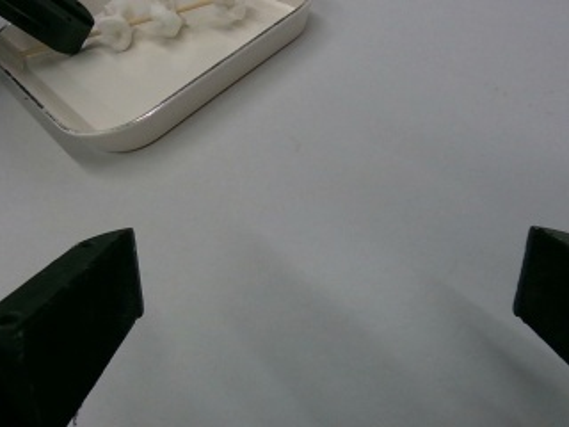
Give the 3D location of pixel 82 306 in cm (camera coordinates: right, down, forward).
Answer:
(-3.6, 1.6, 6.9)

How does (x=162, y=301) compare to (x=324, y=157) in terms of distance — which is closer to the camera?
(x=162, y=301)

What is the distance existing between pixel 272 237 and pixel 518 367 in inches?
3.26

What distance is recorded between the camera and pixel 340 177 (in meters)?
0.149

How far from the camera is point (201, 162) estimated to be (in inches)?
6.54

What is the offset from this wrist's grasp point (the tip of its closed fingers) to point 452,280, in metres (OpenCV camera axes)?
(0.041, 0.014, 0.006)

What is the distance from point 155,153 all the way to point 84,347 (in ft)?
0.392

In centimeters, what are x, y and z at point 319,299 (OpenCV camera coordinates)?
(1.1, 2.7, 12.2)

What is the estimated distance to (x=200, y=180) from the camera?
0.160m

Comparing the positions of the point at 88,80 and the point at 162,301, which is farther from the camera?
the point at 88,80

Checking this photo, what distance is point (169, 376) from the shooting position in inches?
4.56

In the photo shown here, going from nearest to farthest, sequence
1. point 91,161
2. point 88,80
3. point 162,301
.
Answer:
point 162,301
point 91,161
point 88,80

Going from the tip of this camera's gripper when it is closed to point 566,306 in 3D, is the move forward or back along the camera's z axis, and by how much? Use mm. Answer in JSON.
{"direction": "back", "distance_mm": 38}

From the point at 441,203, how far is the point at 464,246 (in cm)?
1.8

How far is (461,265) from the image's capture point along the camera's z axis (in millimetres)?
121

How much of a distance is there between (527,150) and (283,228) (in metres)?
0.095

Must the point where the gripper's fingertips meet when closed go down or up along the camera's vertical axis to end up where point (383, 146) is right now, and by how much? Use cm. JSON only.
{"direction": "up", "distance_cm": 3.3}

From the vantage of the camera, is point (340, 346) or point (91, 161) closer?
point (340, 346)

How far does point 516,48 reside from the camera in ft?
0.573

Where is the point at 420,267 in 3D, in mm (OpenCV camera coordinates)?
(43, 17, 123)

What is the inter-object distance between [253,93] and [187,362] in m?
0.125

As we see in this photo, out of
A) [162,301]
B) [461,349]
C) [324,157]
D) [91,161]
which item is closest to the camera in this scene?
[461,349]

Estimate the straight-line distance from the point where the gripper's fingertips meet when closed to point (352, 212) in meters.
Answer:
0.031

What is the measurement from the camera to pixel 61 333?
0.063m

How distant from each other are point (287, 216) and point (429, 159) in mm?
59

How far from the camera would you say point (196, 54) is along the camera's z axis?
0.686 feet

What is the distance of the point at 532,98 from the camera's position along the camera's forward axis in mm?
156
